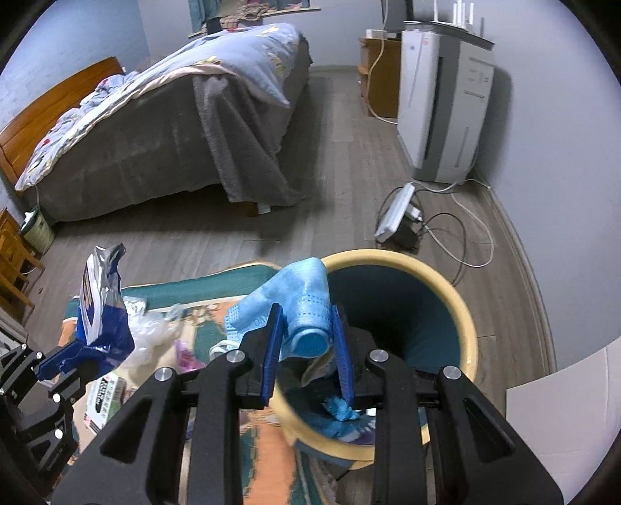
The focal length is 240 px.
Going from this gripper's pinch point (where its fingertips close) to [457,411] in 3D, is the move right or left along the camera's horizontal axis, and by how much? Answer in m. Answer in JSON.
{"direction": "right", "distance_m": 0.043}

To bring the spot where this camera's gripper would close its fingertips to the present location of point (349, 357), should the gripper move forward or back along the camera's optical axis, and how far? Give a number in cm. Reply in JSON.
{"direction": "back", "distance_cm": 5.0}

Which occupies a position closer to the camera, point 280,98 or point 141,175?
point 280,98

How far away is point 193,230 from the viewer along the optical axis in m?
0.755

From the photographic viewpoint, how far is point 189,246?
71.4 centimetres

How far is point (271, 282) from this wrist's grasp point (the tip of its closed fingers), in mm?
30

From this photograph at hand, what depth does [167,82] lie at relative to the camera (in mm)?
430

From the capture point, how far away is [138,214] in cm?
85.7

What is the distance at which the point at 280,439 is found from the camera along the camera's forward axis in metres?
0.206

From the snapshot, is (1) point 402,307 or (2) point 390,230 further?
(2) point 390,230

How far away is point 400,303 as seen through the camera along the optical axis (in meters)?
0.340

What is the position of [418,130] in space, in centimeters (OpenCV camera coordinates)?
(39.7, -44.3, 70.7)

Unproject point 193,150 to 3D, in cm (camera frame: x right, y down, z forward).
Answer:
(-31.4, -28.5, 55.8)

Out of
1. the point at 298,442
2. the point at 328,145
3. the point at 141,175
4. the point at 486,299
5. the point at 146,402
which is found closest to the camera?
the point at 146,402

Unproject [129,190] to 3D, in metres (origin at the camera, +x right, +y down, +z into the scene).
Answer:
(-0.663, -0.237, 0.685)

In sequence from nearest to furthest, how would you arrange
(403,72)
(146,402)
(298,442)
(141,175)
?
1. (146,402)
2. (298,442)
3. (141,175)
4. (403,72)

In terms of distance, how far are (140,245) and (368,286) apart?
835mm

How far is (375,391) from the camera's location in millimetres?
64

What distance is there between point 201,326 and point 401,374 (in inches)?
11.65

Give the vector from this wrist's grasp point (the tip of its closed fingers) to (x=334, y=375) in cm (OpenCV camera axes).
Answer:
(5.1, 19.7, 28.8)

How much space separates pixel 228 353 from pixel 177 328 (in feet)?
0.930

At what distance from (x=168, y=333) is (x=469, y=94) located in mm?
967

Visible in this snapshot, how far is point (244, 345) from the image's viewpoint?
0.086m

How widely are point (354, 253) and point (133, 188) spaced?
0.821 meters

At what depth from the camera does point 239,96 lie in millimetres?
483

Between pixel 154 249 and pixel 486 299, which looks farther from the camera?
pixel 154 249

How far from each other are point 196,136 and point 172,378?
0.631 metres
